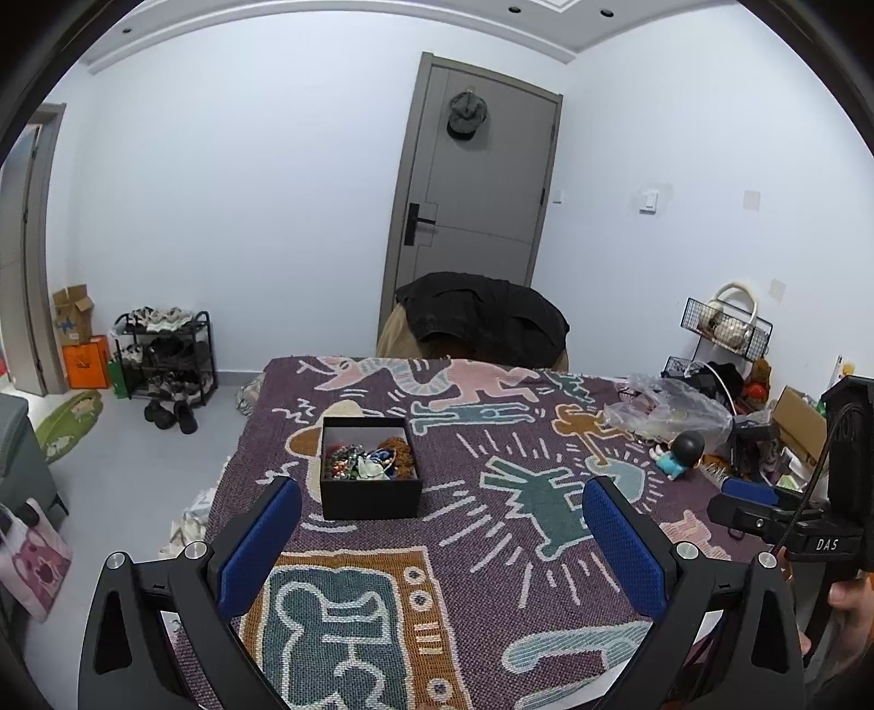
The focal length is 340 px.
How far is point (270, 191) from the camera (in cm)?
139.0
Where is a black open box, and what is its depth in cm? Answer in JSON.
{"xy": [372, 495], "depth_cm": 31.9}
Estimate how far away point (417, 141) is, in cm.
144.6
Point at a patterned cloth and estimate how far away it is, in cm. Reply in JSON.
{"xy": [492, 546], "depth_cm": 32.7}
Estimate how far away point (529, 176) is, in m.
1.67
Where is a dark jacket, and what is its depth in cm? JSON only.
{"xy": [484, 323], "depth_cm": 89.0}
